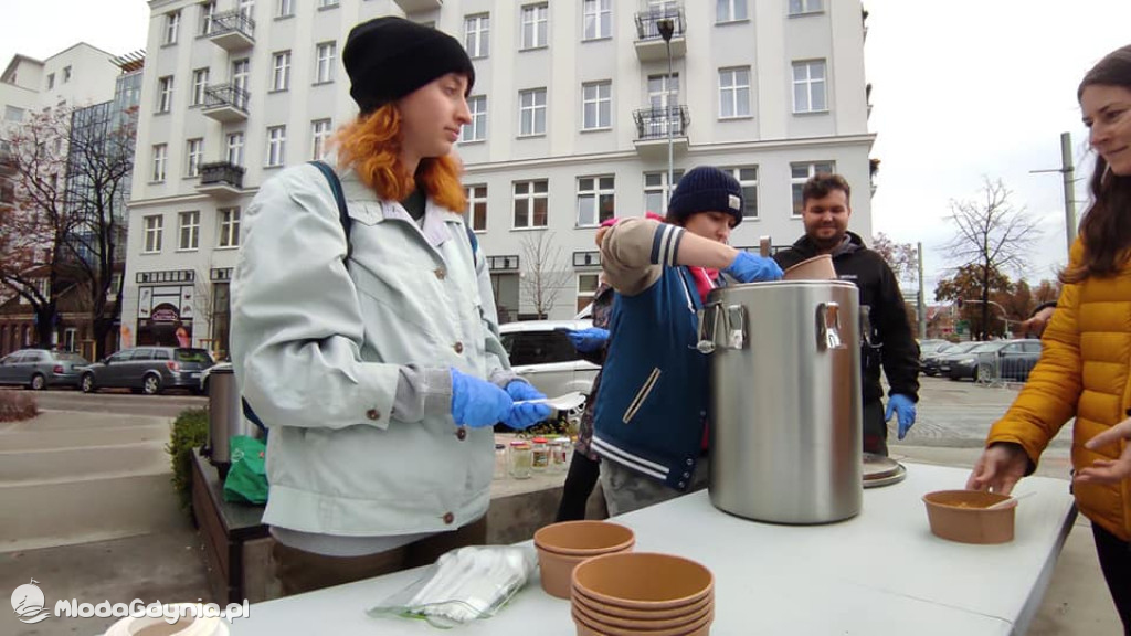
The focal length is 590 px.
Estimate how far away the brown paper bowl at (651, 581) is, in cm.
71.6
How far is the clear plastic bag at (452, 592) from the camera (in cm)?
78.0
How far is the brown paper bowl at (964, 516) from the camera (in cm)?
105.8
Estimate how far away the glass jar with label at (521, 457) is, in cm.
340.4
